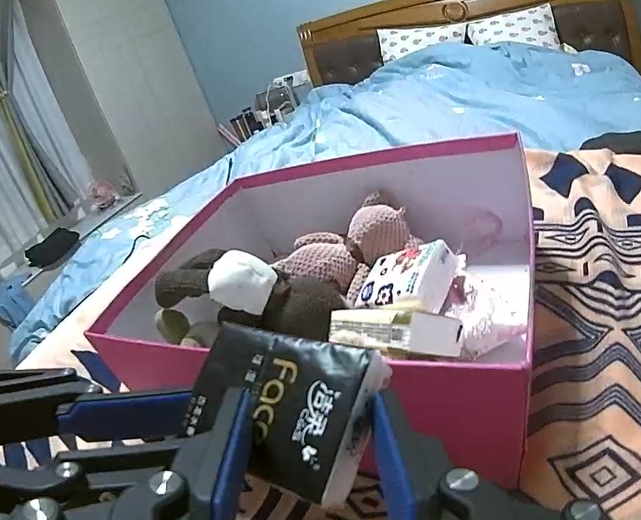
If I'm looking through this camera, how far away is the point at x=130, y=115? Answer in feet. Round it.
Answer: 8
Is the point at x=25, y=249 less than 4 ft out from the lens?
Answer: No
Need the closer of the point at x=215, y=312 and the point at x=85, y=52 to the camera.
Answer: point at x=215, y=312
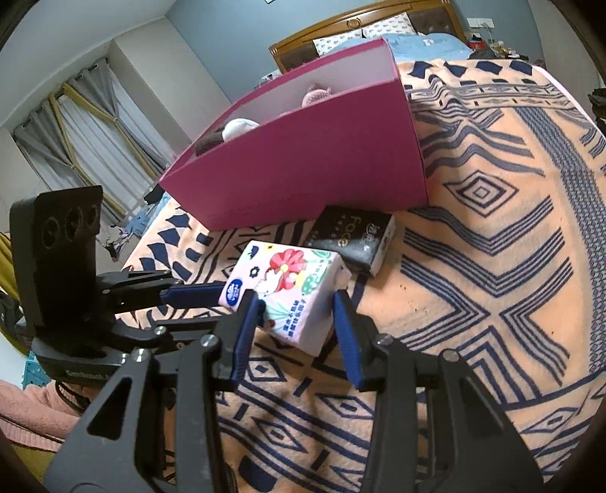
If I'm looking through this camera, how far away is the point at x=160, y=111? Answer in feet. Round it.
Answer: 6
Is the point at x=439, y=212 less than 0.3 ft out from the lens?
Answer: No
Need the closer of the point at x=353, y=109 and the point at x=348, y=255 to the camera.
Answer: point at x=353, y=109
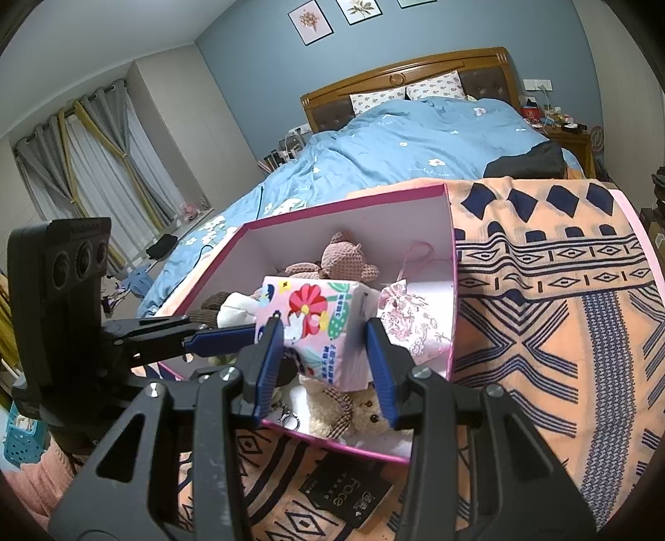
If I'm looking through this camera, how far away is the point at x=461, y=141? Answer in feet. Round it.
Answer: 3
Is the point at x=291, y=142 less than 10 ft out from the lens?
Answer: Yes
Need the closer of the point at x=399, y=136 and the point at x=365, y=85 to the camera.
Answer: point at x=399, y=136
